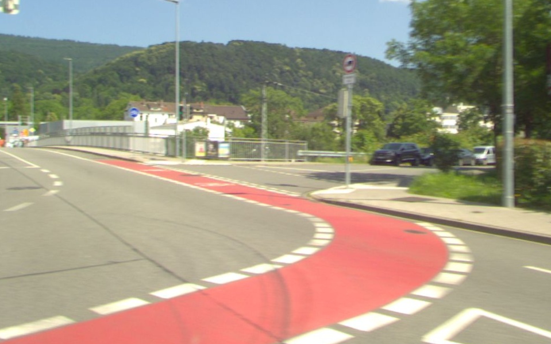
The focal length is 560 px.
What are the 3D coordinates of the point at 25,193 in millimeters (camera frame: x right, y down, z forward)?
(-6480, 528, 14724)

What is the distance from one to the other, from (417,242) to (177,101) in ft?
88.4

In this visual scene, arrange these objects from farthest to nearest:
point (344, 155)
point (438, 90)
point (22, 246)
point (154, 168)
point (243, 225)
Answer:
point (344, 155)
point (154, 168)
point (438, 90)
point (243, 225)
point (22, 246)

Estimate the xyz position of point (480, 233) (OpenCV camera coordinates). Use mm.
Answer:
(3621, 1041, 10044)

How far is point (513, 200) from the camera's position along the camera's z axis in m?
12.4

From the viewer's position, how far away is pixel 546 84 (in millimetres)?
22278

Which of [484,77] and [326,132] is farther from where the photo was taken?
[326,132]

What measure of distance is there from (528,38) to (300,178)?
9.66 metres

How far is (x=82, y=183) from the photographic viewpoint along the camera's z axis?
702 inches

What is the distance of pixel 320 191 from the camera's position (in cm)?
1772

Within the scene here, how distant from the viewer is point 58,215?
1073 centimetres

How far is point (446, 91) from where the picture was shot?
2304 cm

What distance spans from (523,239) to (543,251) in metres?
1.00

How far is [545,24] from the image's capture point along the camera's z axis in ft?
67.9

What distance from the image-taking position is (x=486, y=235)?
9871mm

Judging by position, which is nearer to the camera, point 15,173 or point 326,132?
point 15,173

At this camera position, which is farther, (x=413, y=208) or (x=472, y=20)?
(x=472, y=20)

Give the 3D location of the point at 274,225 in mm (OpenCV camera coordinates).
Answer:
(-20, 913, 10211)

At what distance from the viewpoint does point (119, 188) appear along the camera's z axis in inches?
643

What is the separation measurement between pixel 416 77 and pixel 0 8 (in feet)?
48.9

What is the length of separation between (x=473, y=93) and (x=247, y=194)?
9.89m

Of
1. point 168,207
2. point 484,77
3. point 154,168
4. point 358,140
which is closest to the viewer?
point 168,207

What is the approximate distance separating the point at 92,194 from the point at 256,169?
1360 cm
